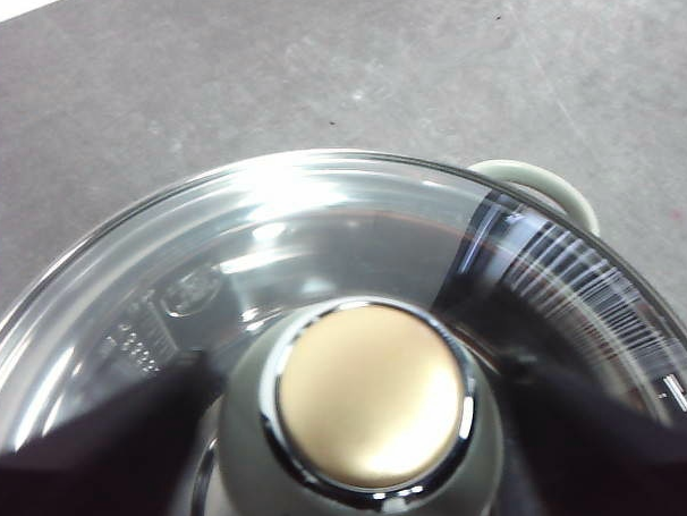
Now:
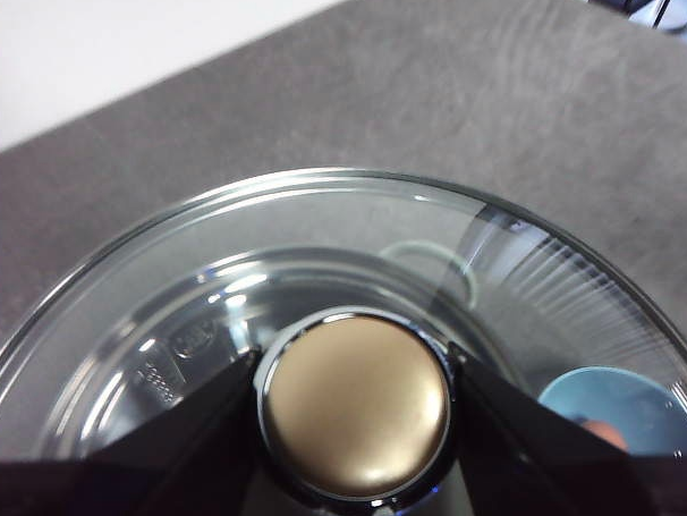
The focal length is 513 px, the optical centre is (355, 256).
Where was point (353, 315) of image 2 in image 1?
moved
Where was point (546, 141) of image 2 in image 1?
[616, 61]
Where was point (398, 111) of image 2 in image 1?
[435, 18]
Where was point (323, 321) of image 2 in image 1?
moved
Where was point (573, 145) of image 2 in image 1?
[647, 68]
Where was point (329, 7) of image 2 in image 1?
out of view
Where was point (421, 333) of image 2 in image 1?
moved
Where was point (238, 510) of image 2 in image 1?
on the gripper
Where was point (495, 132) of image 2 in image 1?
[555, 48]
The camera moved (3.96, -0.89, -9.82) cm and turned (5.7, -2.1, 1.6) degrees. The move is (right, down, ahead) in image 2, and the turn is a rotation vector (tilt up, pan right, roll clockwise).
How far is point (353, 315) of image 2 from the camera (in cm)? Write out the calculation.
In image 1: it moved, so can't triangulate
Depth: about 11.1 cm
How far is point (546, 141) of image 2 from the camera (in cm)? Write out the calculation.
In image 1: (616, 61)
Lens distortion: small
Without the rotation = (616, 61) rotated by (-5.7, 2.1, -1.6) degrees = (626, 107)
Parallax in x = 626 - 546 = 80 px
Pixels from centre = 626 - 355 = 271 px
Depth = (focal length * move right - pixels from centre * move ahead) / parallax = (513 * 3.96 - 271 * (-9.82)) / 80 = (2031.48 - (-2661.22)) / 80 = 4692.7 / 80 = 58.7 cm
